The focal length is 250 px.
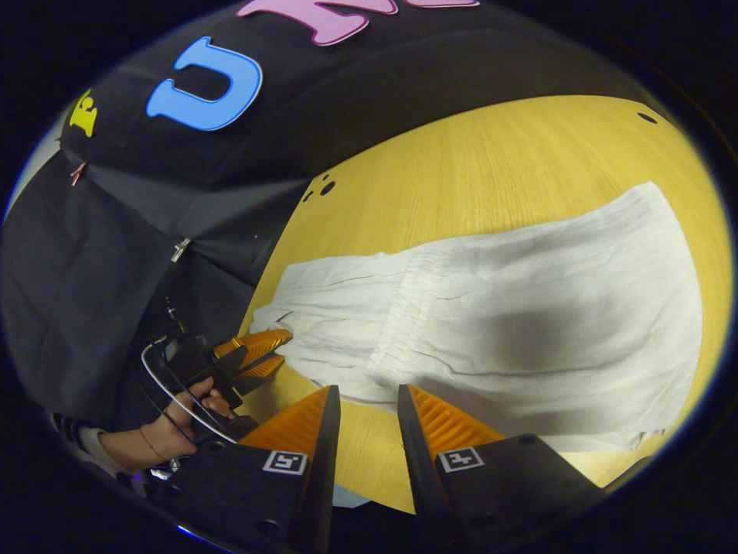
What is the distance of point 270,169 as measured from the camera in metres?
0.576

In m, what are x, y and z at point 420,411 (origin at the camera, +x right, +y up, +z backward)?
(0.027, -0.078, -0.108)

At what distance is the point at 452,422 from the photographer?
0.095m

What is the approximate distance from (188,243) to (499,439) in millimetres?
1013

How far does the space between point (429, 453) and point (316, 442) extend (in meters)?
0.048

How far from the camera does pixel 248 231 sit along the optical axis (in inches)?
32.03

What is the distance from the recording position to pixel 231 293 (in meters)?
1.044

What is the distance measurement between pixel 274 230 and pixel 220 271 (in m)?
0.383

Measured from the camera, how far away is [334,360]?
0.979 feet

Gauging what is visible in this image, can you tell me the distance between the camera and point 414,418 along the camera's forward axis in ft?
0.336

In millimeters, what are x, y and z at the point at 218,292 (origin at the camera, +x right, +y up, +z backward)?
(-693, -75, -989)

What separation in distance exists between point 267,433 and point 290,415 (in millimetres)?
20

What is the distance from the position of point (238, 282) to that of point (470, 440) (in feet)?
3.788

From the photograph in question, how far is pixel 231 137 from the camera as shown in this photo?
0.428 meters

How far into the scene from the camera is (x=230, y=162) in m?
0.505

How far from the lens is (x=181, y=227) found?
66.5cm

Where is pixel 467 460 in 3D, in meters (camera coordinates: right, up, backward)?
(0.036, -0.073, -0.059)

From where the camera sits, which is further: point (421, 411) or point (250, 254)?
point (250, 254)
